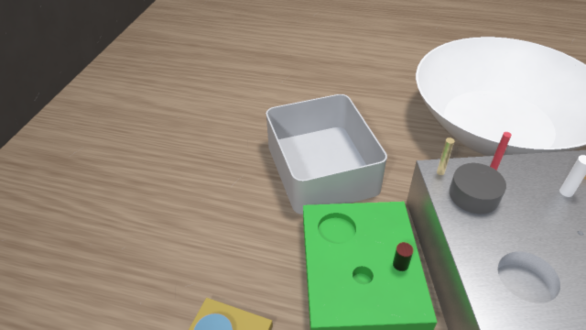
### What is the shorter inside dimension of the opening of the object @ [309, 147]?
4 inches

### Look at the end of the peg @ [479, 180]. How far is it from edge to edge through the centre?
2 inches

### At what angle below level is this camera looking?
45 degrees

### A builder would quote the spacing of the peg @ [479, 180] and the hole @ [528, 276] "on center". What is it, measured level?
4 inches

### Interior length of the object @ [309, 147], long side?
5 inches

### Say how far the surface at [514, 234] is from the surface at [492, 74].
13 inches

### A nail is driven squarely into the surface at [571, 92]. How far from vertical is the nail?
51 degrees

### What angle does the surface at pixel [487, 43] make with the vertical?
26 degrees

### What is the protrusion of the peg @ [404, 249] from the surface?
1 inch

